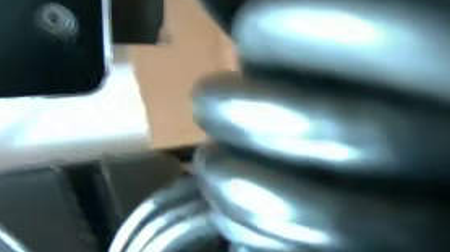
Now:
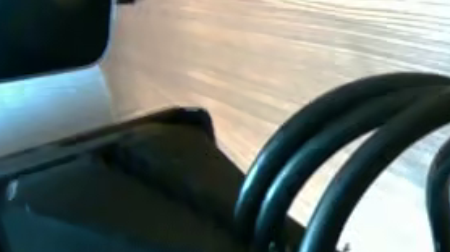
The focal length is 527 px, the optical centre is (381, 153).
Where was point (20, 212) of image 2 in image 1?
moved
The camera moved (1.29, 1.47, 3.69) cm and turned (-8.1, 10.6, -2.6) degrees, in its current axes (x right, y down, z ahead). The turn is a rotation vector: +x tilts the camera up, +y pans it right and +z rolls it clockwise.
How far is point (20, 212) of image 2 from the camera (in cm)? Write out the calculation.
Same point in image 1: it moved, so can't triangulate
Depth by eye ≈ 9.7 cm
